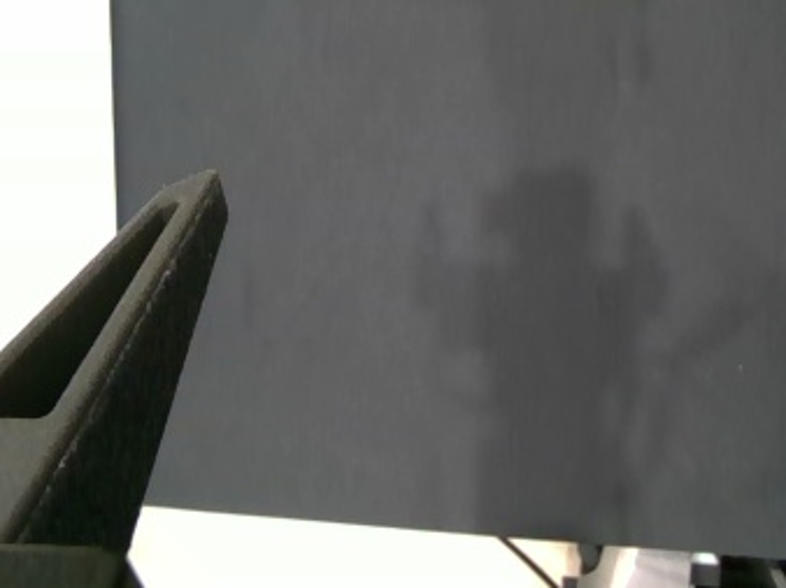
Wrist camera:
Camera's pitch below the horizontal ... 74 deg
